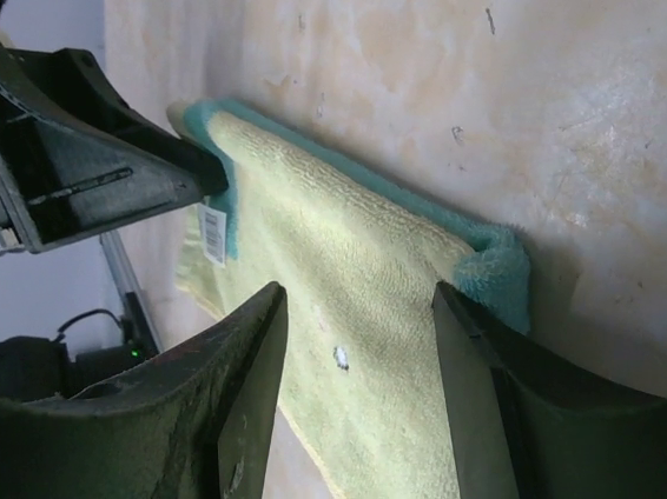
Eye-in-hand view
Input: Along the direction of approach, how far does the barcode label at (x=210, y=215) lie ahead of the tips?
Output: Looks like 100mm.
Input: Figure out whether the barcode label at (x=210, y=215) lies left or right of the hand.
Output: Should be left.
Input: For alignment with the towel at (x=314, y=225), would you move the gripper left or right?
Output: I'd say left.
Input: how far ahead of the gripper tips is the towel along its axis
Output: It's 43mm.
